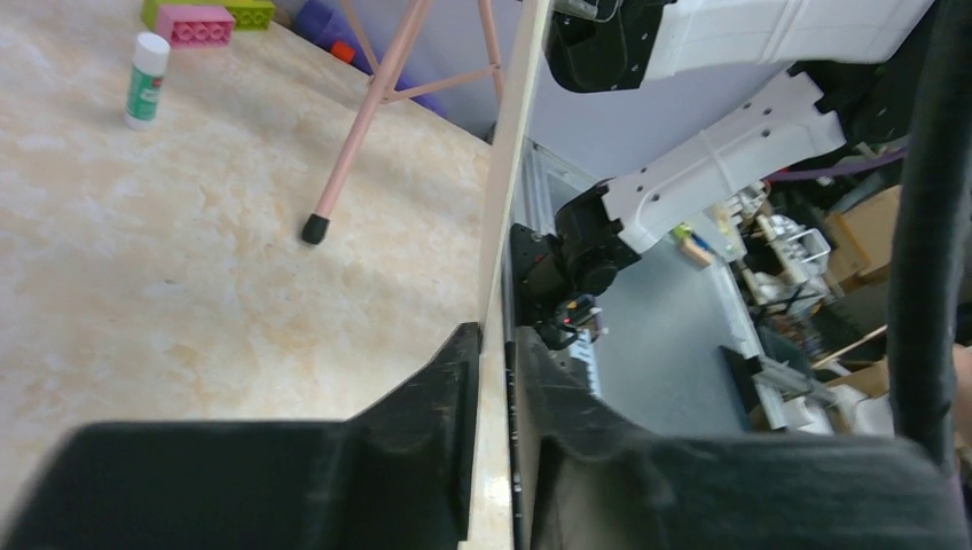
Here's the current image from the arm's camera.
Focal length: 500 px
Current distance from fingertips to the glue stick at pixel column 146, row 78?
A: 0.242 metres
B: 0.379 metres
B: 0.379 metres
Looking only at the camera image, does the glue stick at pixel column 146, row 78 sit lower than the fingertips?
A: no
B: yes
A: no
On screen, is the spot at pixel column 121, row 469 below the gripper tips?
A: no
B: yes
B: yes
